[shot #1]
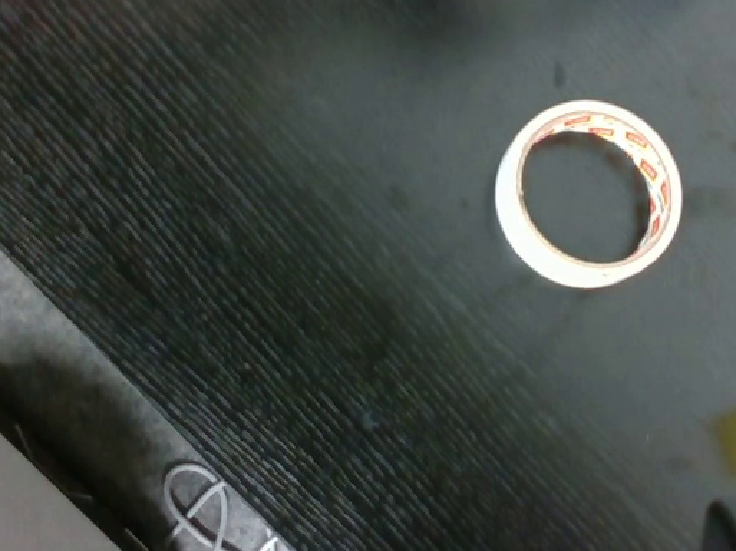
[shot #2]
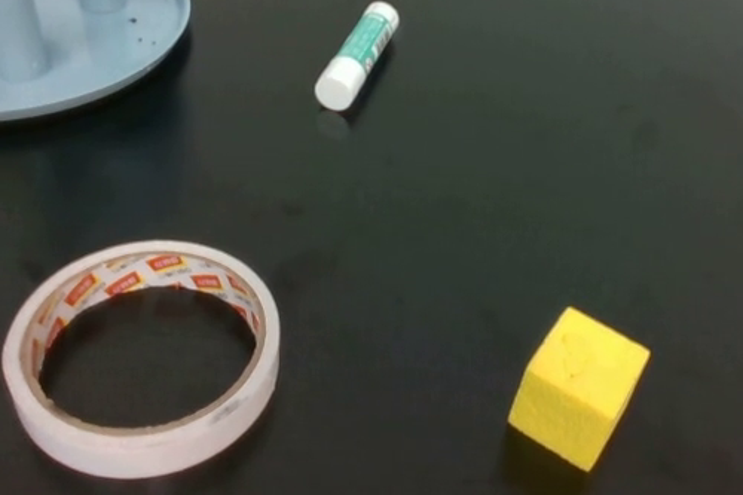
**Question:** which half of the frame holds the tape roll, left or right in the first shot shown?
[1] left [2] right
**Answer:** [2]

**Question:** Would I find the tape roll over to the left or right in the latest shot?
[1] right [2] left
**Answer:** [2]

